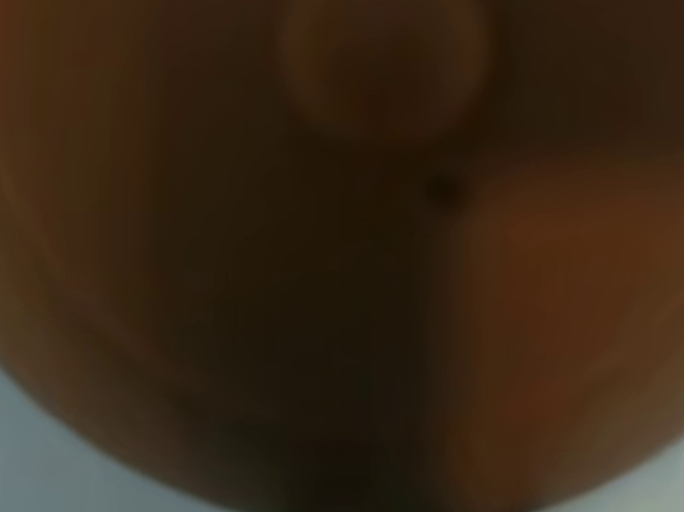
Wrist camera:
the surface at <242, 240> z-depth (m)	0.138
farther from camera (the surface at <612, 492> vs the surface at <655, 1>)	surface at <612, 492>
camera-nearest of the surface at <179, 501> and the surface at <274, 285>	surface at <274, 285>
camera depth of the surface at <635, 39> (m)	0.140
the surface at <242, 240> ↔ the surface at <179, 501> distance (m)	0.066
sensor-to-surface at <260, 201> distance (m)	0.139
